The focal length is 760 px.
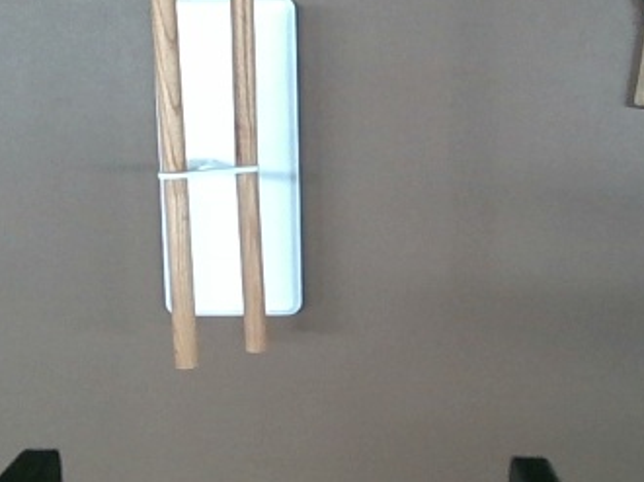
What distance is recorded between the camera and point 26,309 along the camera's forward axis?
1.988ft

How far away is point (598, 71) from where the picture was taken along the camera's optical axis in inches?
22.17

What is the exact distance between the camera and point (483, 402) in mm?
609

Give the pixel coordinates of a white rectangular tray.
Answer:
(270,157)

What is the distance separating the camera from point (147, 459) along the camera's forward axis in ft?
2.049

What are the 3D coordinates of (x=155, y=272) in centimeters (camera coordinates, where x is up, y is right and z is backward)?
(-2.4, -13.1, -59.8)

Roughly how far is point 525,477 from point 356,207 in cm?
44.9

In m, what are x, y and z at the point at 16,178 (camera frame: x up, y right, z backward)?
(0.049, -0.237, -0.588)

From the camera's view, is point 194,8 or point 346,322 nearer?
point 194,8

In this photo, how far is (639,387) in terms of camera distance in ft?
1.982

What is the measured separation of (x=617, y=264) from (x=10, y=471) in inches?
21.02

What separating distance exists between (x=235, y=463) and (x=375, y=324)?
0.163 m

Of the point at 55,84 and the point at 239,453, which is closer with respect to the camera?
the point at 55,84

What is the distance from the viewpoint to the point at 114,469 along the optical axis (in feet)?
2.056

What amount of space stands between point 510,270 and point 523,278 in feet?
0.041

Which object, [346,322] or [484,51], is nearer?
[484,51]

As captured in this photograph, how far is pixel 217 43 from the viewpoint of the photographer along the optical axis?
54.8cm

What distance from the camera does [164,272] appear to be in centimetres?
59.1
